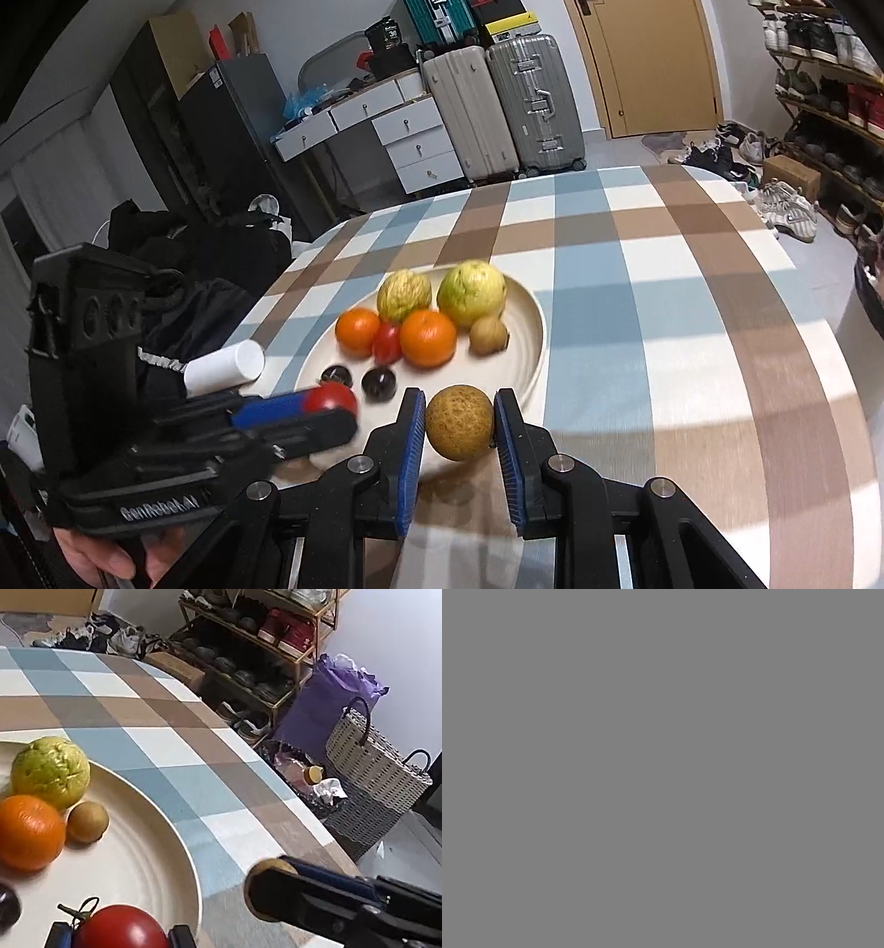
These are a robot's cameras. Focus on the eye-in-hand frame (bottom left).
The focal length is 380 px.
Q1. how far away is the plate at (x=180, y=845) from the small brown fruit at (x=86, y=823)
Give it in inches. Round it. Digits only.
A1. 2

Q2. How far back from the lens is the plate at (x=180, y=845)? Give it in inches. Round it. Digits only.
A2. 9

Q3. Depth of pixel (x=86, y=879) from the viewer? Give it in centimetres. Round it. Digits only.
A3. 20

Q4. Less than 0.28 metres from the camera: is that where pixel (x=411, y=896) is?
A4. yes

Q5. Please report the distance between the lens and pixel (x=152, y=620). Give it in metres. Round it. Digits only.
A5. 2.15

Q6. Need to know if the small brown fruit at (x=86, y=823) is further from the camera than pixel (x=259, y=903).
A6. yes

